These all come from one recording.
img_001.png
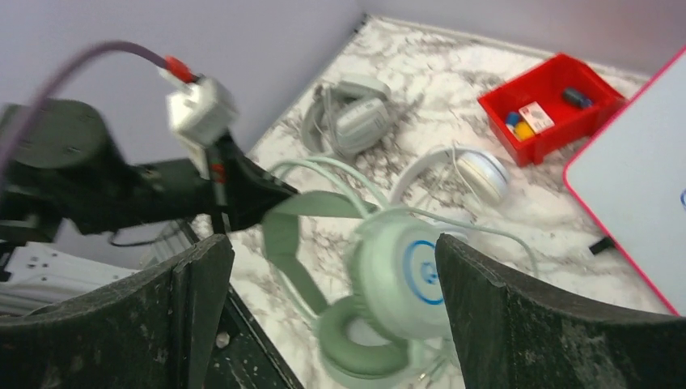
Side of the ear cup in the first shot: right.
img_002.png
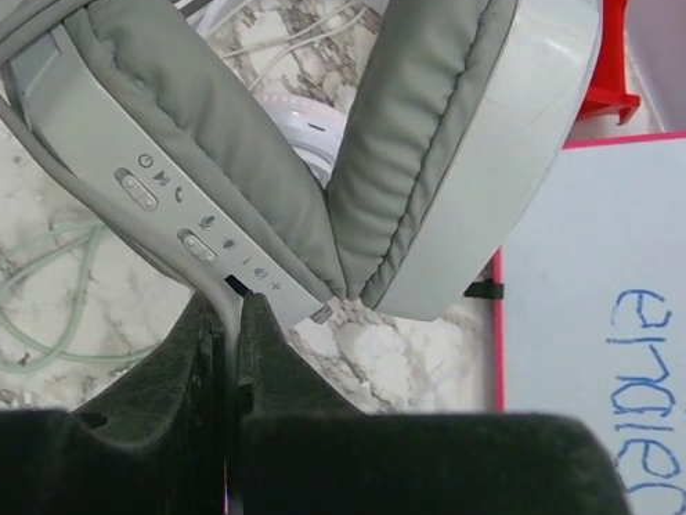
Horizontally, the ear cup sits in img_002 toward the left.
